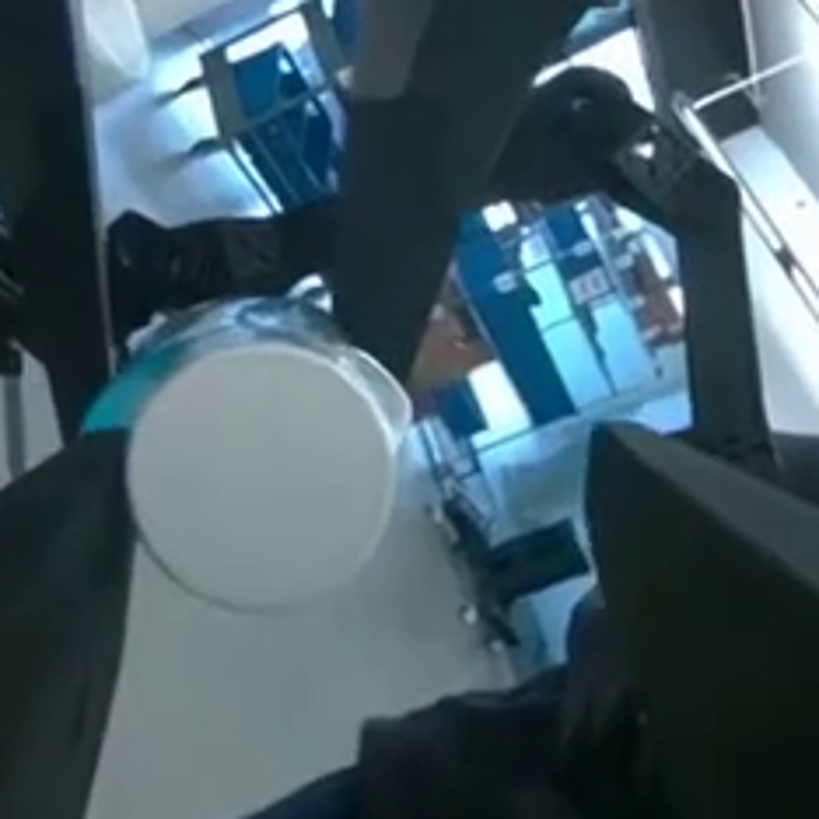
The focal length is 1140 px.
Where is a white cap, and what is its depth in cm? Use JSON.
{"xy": [260, 456], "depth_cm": 9.8}
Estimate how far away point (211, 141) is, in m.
4.806
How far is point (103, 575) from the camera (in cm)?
9.1
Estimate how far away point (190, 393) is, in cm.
9.7
